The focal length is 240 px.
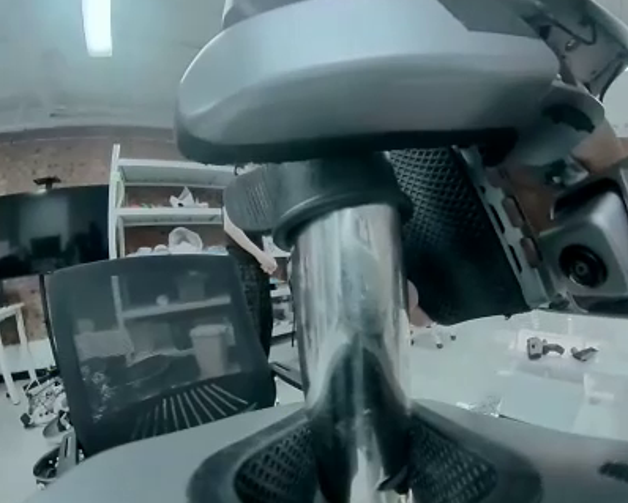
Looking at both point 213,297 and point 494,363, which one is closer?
point 213,297

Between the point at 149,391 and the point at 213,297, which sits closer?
the point at 149,391

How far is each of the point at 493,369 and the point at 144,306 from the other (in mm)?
2398

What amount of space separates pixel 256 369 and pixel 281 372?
0.072 metres

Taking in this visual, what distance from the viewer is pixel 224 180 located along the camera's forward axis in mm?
2857

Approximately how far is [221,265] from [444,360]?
2.189 m

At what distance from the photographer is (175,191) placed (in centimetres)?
284.2

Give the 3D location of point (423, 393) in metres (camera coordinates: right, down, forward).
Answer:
(0.785, 1.048, 1.449)

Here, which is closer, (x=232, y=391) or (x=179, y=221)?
(x=232, y=391)

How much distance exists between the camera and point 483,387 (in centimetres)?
135.0

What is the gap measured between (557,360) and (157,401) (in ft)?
5.890

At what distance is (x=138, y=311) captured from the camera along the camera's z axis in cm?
53.8

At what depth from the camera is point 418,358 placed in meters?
2.035

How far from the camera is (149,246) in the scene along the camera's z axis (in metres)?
2.608

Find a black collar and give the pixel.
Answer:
(316, 193)

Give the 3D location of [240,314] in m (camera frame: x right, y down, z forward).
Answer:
(-0.215, 0.177, 0.678)

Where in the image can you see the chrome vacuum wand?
(349, 406)

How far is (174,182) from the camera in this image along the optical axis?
2.741 metres

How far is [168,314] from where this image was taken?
0.580 meters
